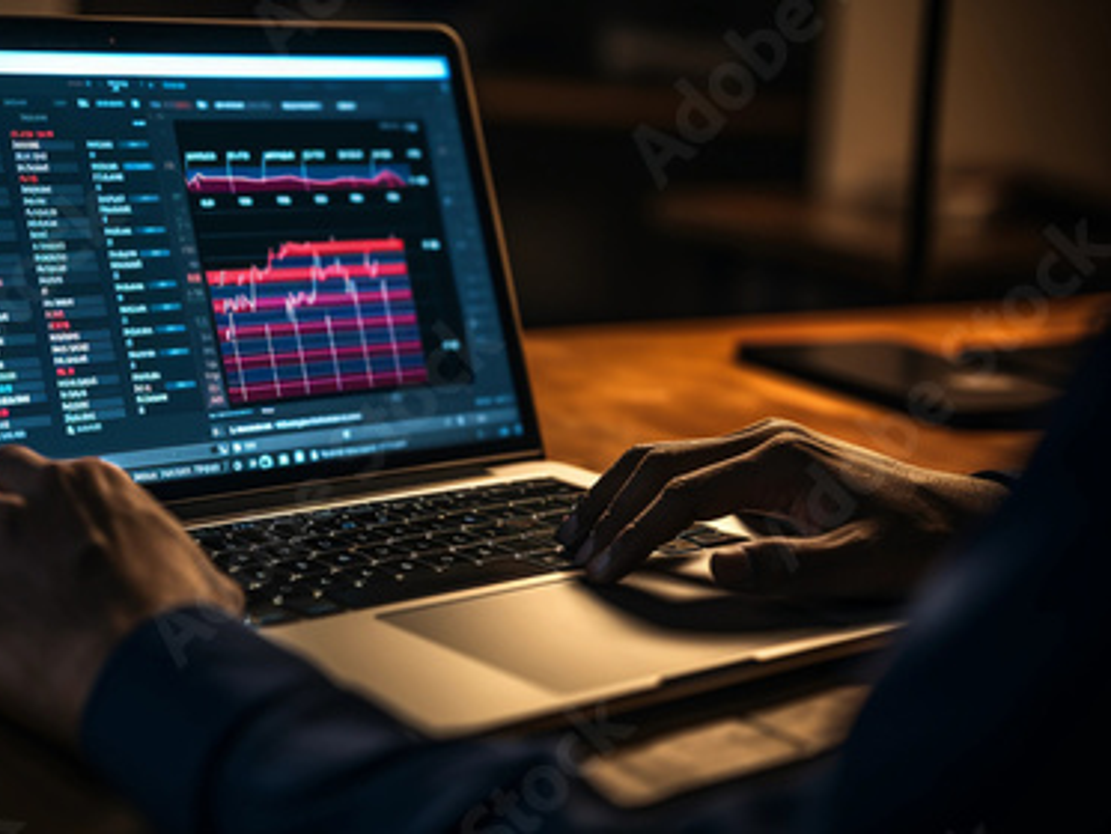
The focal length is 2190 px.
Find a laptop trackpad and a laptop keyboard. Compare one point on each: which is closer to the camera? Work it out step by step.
Laptop trackpad: at (603, 632), depth ≈ 63.9 cm
Laptop keyboard: at (394, 546), depth ≈ 71.2 cm
Depths: 63.9 < 71.2
Closer to the camera: laptop trackpad
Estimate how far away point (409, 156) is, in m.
0.838
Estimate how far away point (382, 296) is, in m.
0.822
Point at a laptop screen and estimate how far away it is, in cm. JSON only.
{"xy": [105, 263], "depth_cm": 76.5}
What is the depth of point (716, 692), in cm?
61.8
